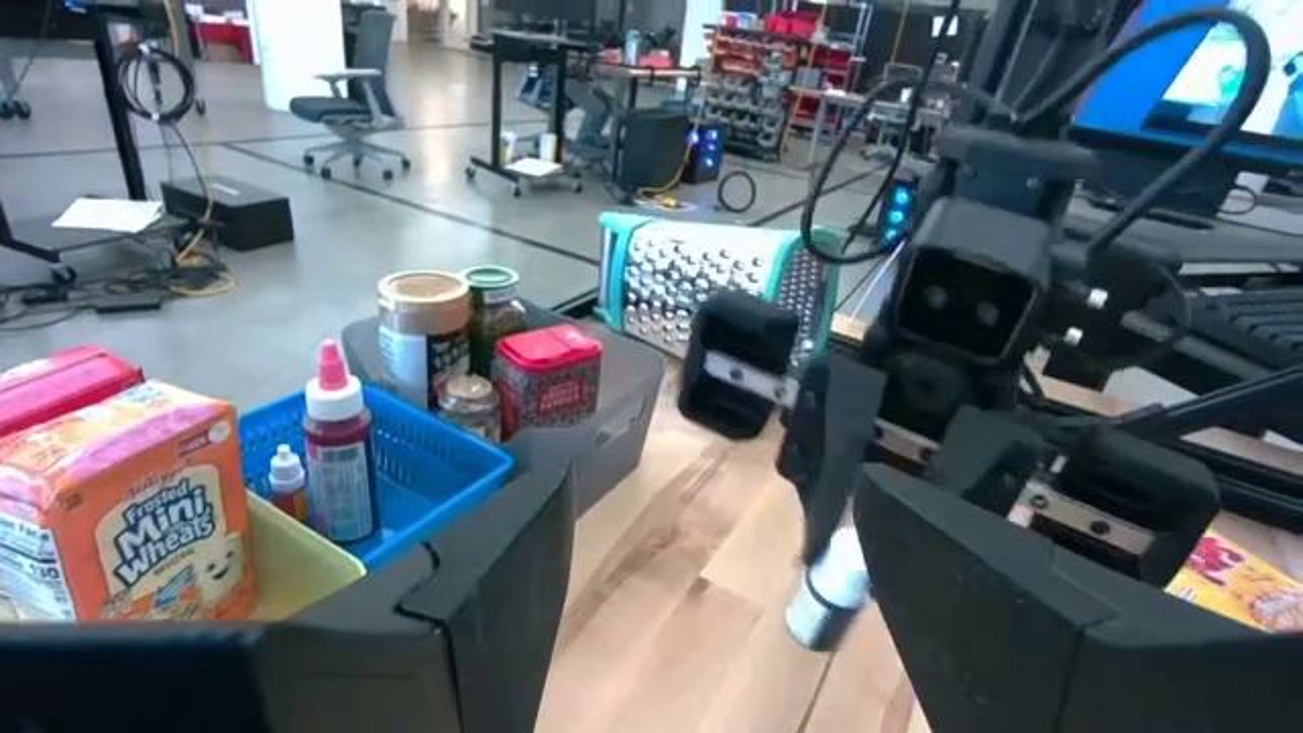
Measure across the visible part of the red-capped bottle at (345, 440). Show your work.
Physical size ≈ 3.2 cm
Opposite edges: (306, 444), (370, 438)
Apparent size = sqrt((370 - 306)^2 + (444 - 438)^2) = 64 px
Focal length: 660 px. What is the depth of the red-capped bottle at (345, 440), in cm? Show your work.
Depth = focal length * physical size / apparent size = 660 * 3.2 / 64 = 33.0 cm
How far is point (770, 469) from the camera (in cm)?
50.2
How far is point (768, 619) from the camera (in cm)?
37.3
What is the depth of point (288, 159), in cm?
408.3
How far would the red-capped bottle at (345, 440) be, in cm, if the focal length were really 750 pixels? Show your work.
Depth = focal length * physical size / apparent size = 750 * 3.2 / 64 = 37.5 cm
